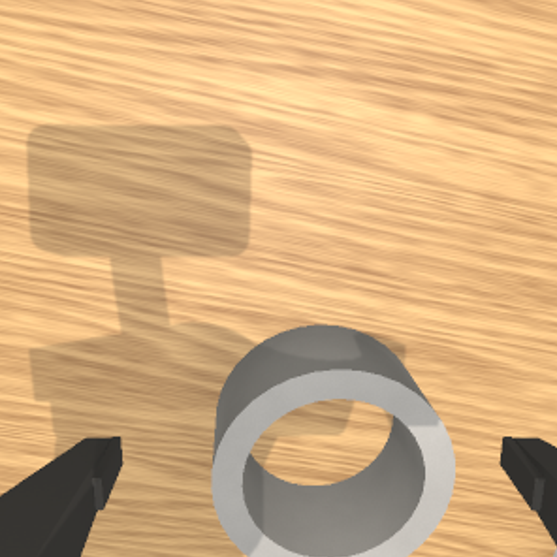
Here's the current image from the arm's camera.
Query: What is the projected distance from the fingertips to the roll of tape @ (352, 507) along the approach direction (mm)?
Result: 120 millimeters.
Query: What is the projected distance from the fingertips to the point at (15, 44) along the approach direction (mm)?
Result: 130 millimeters.
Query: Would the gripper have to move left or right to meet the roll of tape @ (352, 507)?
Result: Confirmed: right.
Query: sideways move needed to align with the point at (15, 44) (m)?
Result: Roughly 0.111 meters left.
